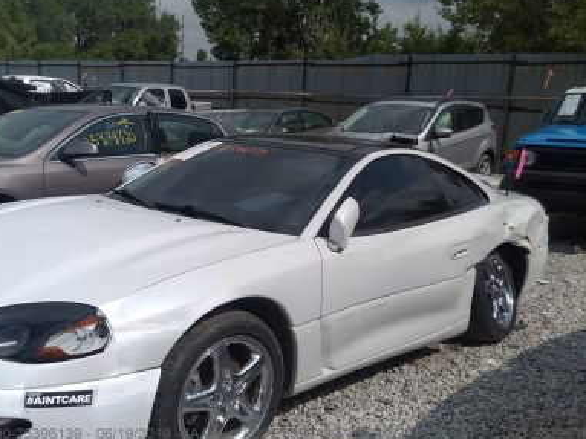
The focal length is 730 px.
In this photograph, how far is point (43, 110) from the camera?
21.8 feet

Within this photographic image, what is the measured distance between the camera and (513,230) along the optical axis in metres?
5.09

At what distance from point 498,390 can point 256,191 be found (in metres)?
1.88

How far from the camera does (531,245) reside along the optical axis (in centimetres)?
531

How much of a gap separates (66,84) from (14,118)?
14.9 metres

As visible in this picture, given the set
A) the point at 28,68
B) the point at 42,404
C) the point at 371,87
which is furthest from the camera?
the point at 28,68

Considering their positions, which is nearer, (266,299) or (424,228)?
(266,299)

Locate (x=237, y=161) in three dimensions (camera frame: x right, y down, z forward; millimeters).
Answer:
(-332, -347, 4383)

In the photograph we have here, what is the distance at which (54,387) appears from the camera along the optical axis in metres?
2.68

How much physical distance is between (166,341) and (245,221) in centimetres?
105

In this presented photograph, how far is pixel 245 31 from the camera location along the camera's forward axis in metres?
34.8

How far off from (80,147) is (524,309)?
3878 millimetres

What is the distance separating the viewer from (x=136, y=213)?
398 cm

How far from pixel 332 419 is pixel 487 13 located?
1913 cm

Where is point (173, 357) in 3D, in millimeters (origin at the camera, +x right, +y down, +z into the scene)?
(-490, 566, 2956)

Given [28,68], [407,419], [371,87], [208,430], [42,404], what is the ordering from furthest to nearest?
[28,68] → [371,87] → [407,419] → [208,430] → [42,404]

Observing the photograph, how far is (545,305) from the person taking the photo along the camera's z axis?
6.34 metres

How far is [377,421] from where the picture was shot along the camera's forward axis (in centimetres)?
389

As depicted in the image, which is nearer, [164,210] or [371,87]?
[164,210]

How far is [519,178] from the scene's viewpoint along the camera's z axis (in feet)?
30.6

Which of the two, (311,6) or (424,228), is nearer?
(424,228)

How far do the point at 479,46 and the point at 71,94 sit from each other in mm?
14007

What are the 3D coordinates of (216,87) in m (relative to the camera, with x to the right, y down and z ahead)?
(-2.55, -4.36, 24.33)
